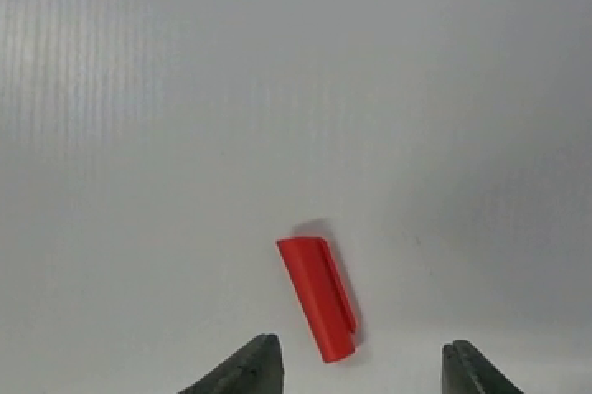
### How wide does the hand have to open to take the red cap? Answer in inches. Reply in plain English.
roughly 0.6 inches

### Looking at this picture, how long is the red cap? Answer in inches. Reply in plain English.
It comes to about 1.6 inches.

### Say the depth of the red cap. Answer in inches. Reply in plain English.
7.9 inches or so.

